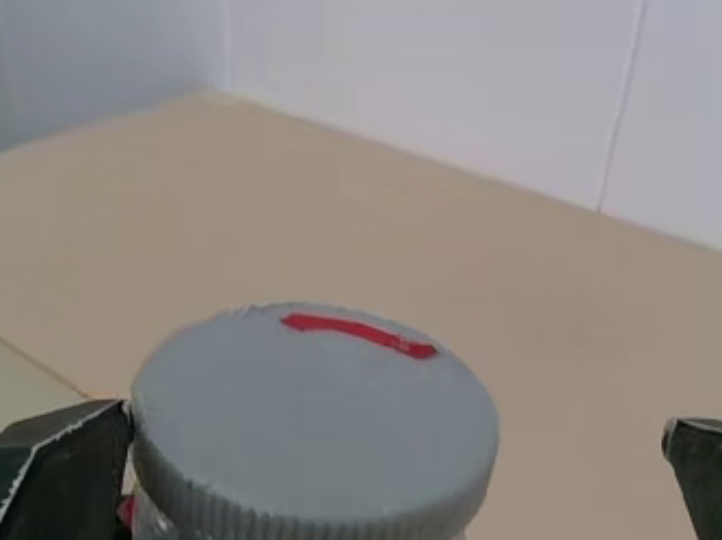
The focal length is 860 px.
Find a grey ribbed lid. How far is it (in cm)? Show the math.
Location: (312, 430)
Endpoints: (137, 437), (496, 437)
Size in pixels = 496 − 137 = 359 px
True size ≈ 3.9 cm
Distance from the camera = focal length × true size ÷ size in pixels = 860 × 3.9 ÷ 359 = 9.3 cm
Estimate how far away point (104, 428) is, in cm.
8.1
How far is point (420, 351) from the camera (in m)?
0.110
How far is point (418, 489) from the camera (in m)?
0.085
